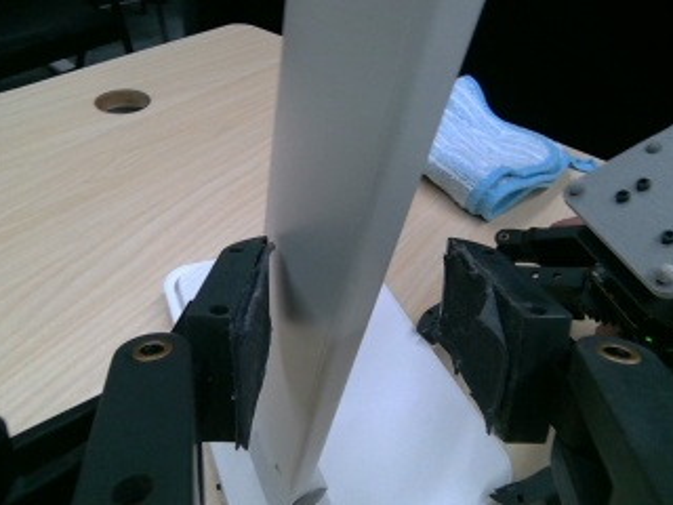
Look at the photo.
1. Distance of the spot at (28, 188) from the lens?
A) 31.4 cm B) 68.4 cm
A
2. Camera-to-spot at (293, 243) range?
A) 10.1 cm B) 18.3 cm C) 33.1 cm
A
3. Depth estimate for the spot at (89, 30), please.
A) 54.7 cm B) 105.4 cm
B
